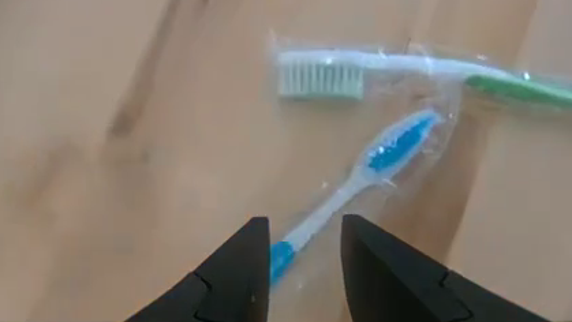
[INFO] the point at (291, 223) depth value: 0.157 m
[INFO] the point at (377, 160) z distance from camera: 0.159 m
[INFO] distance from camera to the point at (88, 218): 0.157 m
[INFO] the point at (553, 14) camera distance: 0.166 m
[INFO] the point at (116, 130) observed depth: 0.161 m
